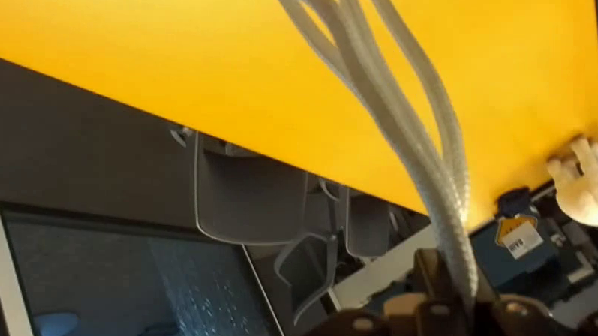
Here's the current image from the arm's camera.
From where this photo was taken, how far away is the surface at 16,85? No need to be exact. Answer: 2.2 m
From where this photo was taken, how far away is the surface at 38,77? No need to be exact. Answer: 2.3 m
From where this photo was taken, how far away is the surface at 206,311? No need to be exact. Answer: 3.6 m
